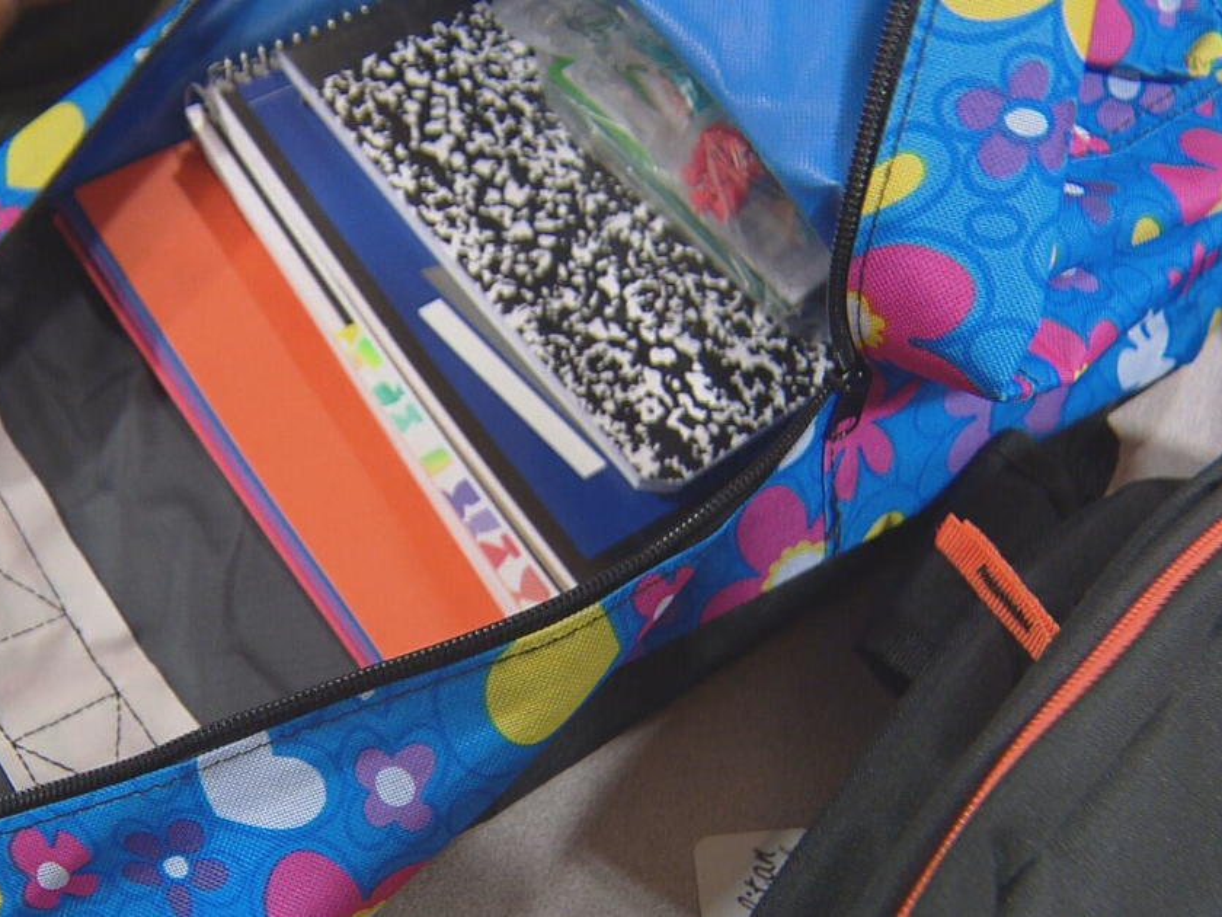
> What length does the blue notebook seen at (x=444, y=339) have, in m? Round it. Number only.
0.27
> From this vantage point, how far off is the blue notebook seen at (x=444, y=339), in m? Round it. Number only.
0.75
